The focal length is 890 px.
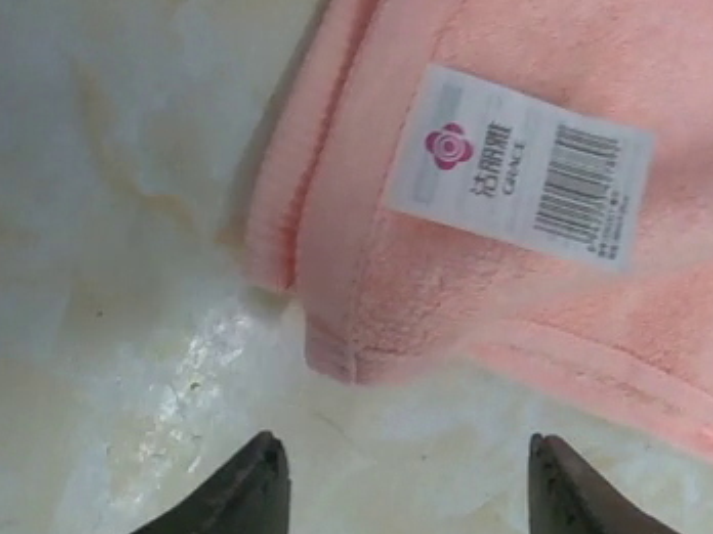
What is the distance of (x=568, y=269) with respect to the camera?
0.576 ft

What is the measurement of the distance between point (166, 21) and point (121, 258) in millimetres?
43

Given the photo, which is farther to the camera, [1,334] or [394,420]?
[394,420]

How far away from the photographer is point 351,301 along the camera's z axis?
0.573 ft

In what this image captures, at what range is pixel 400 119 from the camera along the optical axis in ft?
0.586

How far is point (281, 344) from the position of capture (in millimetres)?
185

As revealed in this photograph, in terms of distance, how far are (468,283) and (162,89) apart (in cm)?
6.7

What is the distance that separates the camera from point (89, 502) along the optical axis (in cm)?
17.5

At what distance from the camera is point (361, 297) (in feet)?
0.573

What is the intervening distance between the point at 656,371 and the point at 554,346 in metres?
0.039

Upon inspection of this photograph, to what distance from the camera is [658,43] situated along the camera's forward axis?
19.8cm

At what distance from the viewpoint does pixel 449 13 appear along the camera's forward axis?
7.09 inches

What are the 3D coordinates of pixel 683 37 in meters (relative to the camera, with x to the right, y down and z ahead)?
(0.074, -0.052, 0.200)

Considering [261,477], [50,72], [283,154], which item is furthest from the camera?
[283,154]

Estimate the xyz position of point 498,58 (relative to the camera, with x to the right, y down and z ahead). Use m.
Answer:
(0.029, -0.042, 0.184)

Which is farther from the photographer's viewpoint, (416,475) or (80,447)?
(416,475)

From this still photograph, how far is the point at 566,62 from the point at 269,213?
71 mm

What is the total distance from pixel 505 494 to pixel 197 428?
0.089 m

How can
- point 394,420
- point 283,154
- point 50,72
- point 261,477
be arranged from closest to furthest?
point 261,477
point 50,72
point 283,154
point 394,420

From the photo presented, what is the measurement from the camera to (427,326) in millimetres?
180

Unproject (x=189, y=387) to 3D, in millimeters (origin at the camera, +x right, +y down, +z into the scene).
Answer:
(-33, 24, 178)

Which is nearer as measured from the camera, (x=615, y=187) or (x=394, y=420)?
(x=615, y=187)

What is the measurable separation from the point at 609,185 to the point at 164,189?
8.6 centimetres
